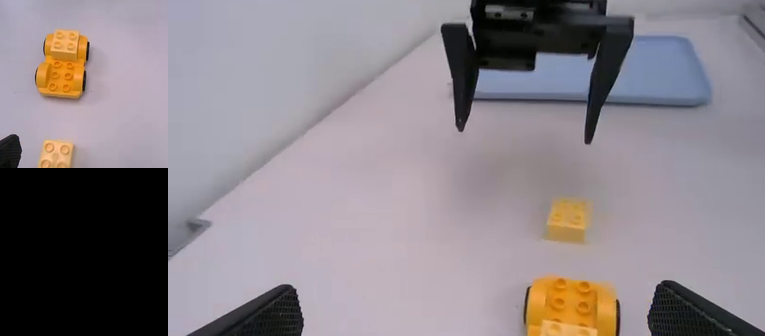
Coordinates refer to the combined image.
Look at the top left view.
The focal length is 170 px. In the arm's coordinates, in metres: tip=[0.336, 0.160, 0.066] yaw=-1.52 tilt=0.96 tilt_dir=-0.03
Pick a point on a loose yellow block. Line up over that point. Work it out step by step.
Loose yellow block: pixel (54, 162)
Spot straight below the gripper: (89, 157)
Offset right in the image ≈ -0.036 m
Offset up in the image ≈ -0.006 m
Image right, in the arm's axes = (cos(yaw), sin(yaw)) = (cos(-1.52), sin(-1.52)) = (0.051, -0.999)
Image up, in the arm's axes = (-sin(yaw), cos(yaw)) = (0.999, 0.051)
Move = offset right × image right + offset up × image up = -0.036 × (0.051, -0.999) + (-0.006) × (0.999, 0.051) = (-0.008, 0.036) m
Goal = tip + move = (0.336, 0.160) + (-0.008, 0.036) = (0.328, 0.196) m
Length of the move = √((-0.008)² + 0.036²) = 0.037 m
Lined up before the move (within 0.02 m)? 0.037 ≥ 0.02, so no
